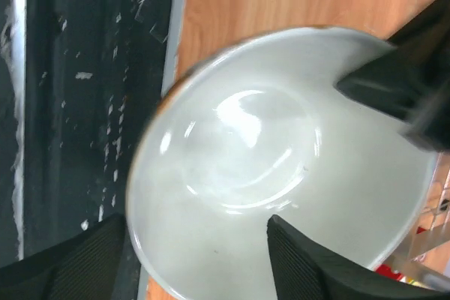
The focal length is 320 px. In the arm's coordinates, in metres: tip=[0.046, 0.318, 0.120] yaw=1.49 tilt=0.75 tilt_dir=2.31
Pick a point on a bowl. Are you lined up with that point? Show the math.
Bowl: pixel (260, 146)
Going straight down, the gripper lands at: (163, 195)
Error right in the picture ≈ 0.069 m
Error up in the picture ≈ 0.019 m
Picture right, in the arm's axes = (cos(yaw), sin(yaw)) = (cos(1.49), sin(1.49)) = (0.081, 0.997)
Picture up, in the arm's axes = (-sin(yaw), cos(yaw)) = (-0.997, 0.081)
Move = error right × picture right + error up × picture up = 0.069 × (0.081, 0.997) + 0.019 × (-0.997, 0.081) = (-0.013, 0.070) m
Goal = tip + move = (0.046, 0.318) + (-0.013, 0.070) = (0.033, 0.388) m
Distance to move = √((-0.013)² + 0.070²) = 0.071 m
Lined up (within 0.02 m)? 0.071 ≥ 0.02, so no
